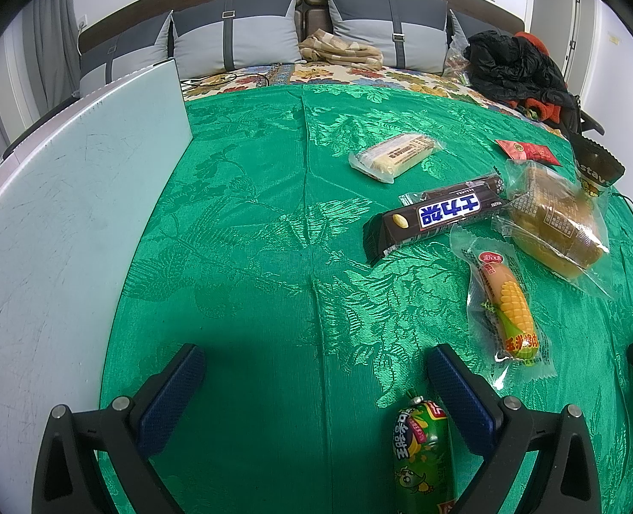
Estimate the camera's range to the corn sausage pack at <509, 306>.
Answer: 0.104 meters
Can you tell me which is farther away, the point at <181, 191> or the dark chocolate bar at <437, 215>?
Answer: the point at <181, 191>
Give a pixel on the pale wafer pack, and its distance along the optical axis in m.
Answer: <395, 155>, 0.192 meters
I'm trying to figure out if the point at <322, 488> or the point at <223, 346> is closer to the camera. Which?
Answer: the point at <322, 488>
